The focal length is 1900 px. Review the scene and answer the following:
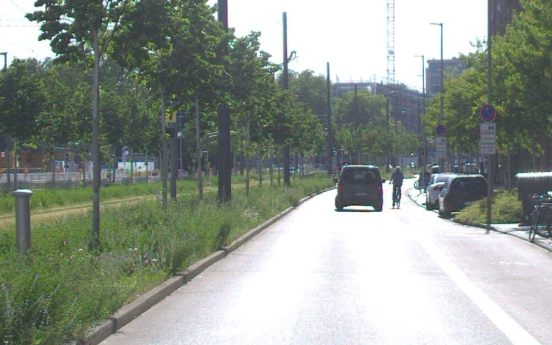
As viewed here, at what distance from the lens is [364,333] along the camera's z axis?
18396mm

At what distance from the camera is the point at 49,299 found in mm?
15396

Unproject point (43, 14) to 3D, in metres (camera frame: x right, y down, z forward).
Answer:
(-3.24, -2.18, 26.73)

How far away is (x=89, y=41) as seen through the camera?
26712mm

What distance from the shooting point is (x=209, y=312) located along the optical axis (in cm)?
2040

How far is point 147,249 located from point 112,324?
1008cm

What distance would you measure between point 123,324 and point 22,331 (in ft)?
9.48

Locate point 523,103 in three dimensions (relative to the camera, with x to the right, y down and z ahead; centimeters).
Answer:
(852, -238, 6527)

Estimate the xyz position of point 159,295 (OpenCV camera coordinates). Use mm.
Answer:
(-1308, 1372, 21426)

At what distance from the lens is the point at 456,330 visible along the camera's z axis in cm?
1891

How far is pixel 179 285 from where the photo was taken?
2328 centimetres

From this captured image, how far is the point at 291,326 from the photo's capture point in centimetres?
1896

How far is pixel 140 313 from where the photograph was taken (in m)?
19.0

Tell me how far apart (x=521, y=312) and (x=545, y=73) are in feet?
116

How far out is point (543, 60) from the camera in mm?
56661

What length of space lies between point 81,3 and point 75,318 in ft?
40.3
